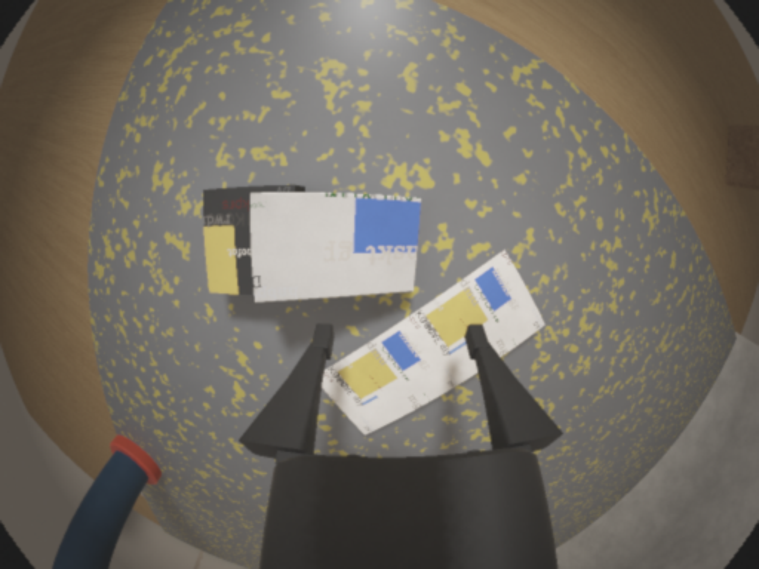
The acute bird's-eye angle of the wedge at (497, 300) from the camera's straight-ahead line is 58°.
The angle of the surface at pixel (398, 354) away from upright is 81°.
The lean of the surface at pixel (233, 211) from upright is 90°.
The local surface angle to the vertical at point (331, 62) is 90°.
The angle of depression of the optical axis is 73°.
